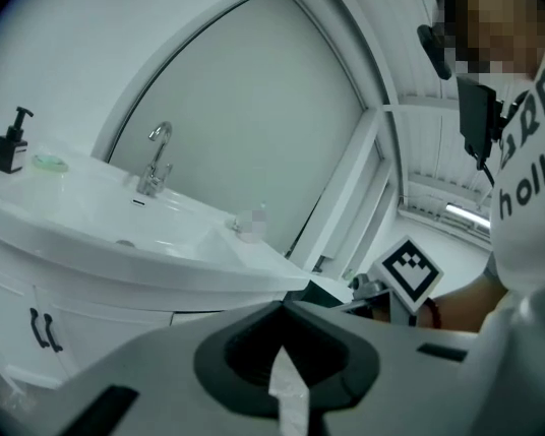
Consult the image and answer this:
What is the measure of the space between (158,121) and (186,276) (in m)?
0.819

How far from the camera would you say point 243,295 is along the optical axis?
37.2 centimetres

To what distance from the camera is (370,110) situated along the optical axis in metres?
1.445

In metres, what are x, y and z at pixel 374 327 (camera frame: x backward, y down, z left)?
(-0.058, 0.057, -0.053)

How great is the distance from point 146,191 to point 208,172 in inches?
16.49

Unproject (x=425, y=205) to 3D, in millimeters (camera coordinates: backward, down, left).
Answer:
(-2666, -351, -3614)

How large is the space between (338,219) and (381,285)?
152.7 cm

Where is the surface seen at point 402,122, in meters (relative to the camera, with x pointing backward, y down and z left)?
(-1.442, -1.292, -1.660)

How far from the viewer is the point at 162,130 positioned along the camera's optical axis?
38.5 centimetres

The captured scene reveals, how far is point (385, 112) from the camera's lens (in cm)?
148.5

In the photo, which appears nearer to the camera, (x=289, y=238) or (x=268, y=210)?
(x=268, y=210)

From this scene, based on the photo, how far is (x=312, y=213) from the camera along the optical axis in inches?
61.55

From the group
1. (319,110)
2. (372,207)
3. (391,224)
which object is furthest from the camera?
(391,224)

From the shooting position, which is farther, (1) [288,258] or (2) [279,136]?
(1) [288,258]

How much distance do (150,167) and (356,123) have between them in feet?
6.474

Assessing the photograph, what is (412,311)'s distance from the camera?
3.53 inches

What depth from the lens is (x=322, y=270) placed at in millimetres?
2291

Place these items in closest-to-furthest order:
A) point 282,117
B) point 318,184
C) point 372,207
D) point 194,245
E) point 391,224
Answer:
point 194,245 < point 282,117 < point 318,184 < point 372,207 < point 391,224

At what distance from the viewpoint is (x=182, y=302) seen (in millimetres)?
275

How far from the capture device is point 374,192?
215.3 cm

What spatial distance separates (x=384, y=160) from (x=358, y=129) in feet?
3.715

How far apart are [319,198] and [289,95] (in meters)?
0.996

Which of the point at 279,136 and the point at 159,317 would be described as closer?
the point at 159,317
